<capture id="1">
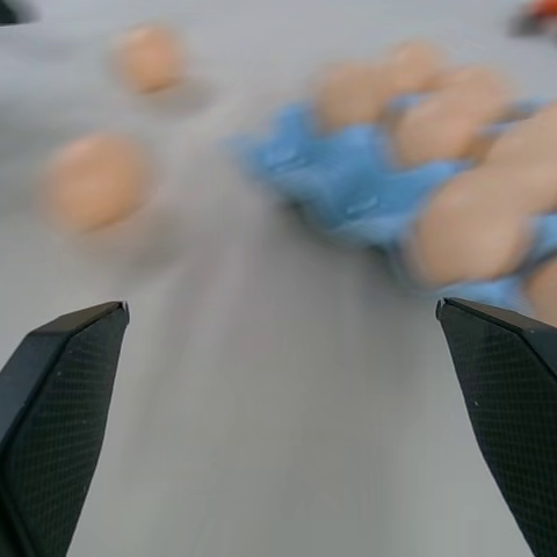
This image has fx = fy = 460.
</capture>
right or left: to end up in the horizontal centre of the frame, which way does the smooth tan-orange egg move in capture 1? right
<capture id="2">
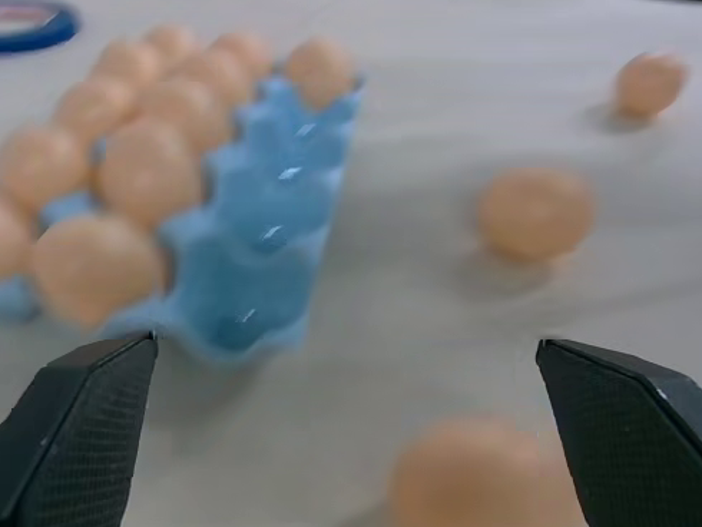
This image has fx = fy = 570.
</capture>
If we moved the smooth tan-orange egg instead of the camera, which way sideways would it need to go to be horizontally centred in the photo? left
